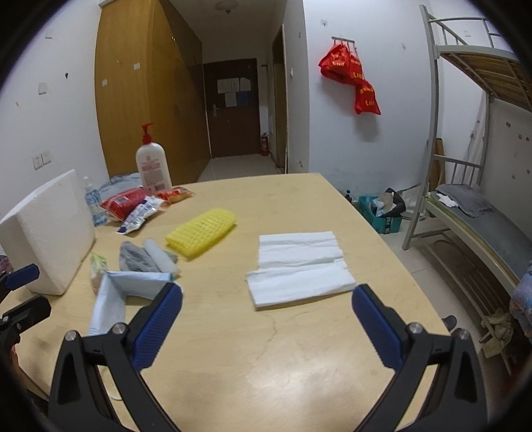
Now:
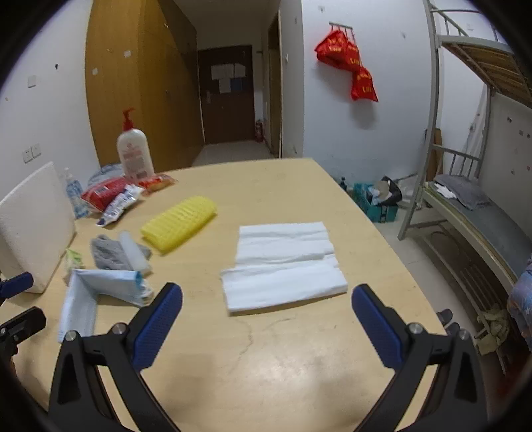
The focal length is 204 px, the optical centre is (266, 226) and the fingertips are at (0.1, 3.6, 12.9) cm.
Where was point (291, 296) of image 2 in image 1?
[308, 293]
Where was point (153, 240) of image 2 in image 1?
[179, 247]
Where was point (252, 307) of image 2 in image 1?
[276, 302]
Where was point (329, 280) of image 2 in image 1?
[340, 279]
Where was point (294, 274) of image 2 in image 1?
[310, 275]
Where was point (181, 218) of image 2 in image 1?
[205, 227]
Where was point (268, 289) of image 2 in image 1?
[289, 288]
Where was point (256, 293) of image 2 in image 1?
[279, 291]
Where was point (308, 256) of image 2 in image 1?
[321, 260]
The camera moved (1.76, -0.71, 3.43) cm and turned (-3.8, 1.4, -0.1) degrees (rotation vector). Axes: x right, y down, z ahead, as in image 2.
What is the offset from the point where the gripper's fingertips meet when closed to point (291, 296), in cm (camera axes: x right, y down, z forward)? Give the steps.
In image 1: (308, 293)
Lens distortion: small
Corrected for the turn = (308, 293) rotated by (3.8, -1.4, 0.1) degrees = (302, 278)
Parallax in y = 278 - 296 = -18 px
Pixels from centre = 278 - 226 = 52 px
Depth = (focal length * move down - pixels from centre * move ahead) / parallax = (204 * (-0.71) - 52 * 3.43) / (-18) = (-144.84 - 178.36) / (-18) = -323.2 / (-18) = 18.0 cm
Right of the camera: about 2.2 cm
Down from the camera: about 6.5 cm
Offset = (right, down, depth) - fingertips = (2.2, 6.5, 18.0) - (0.1, 3.6, 12.9) = (2.1, 2.9, 5.1) cm
Is that point where the fingertips would close? no
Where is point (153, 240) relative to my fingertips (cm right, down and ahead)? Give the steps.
In image 1: (179, 247)
Lens distortion: too large to triangulate
Depth: about 24.6 cm
Right of the camera: about -15.3 cm
Down from the camera: about 2.0 cm
Offset = (right, down, depth) - fingertips = (-15.3, 2.0, 24.6) - (0.1, 3.6, 12.9) = (-15.4, -1.6, 11.7) cm
Is that point where the fingertips would close? no
